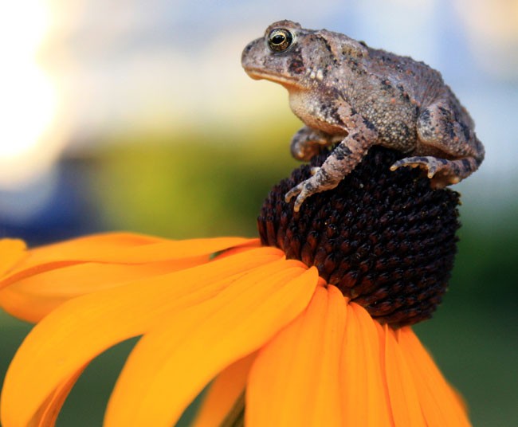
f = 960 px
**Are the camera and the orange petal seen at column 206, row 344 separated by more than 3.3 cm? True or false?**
True.

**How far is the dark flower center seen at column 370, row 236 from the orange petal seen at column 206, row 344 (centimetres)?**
2.1 cm.

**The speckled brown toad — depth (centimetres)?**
8.6 cm.

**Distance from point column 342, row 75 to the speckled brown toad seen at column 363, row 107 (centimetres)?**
0.3 cm.

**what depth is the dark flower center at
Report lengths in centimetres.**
8.4 cm.

